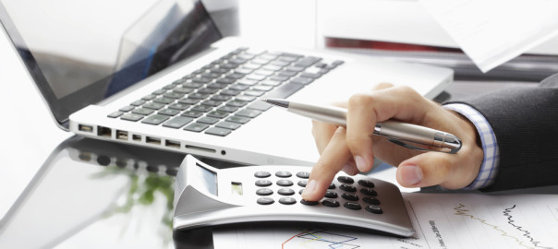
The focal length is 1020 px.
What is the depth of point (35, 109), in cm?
96.8
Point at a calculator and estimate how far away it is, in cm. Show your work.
Pixel: (284, 199)
Endpoints: (175, 192), (406, 208)
Apparent span = sqrt((406 - 175)^2 + (208 - 192)^2) = 232 px
Real span: about 15.5 cm
Distance from the camera = focal length * real span / apparent span = 1020 * 15.5 / 232 = 68.1 cm
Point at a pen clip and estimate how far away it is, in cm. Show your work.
Pixel: (424, 149)
Endpoints: (387, 139), (458, 150)
Apparent span = sqrt((458 - 387)^2 + (150 - 139)^2) = 72 px
Real span: about 5.0 cm
Distance from the camera = focal length * real span / apparent span = 1020 * 5.0 / 72 = 70.8 cm
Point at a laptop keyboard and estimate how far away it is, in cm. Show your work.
Pixel: (226, 90)
Endpoints: (108, 116), (341, 61)
Apparent span = sqrt((341 - 108)^2 + (116 - 61)^2) = 239 px
Real span: about 21.8 cm
Distance from the camera = focal length * real span / apparent span = 1020 * 21.8 / 239 = 93.0 cm
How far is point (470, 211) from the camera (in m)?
0.707
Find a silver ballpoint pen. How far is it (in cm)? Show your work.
Pixel: (382, 128)
Endpoints: (261, 99), (459, 147)
Apparent span = sqrt((459 - 261)^2 + (147 - 99)^2) = 204 px
Real span: about 14.3 cm
Distance from the camera = focal length * real span / apparent span = 1020 * 14.3 / 204 = 71.5 cm
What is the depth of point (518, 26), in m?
0.927
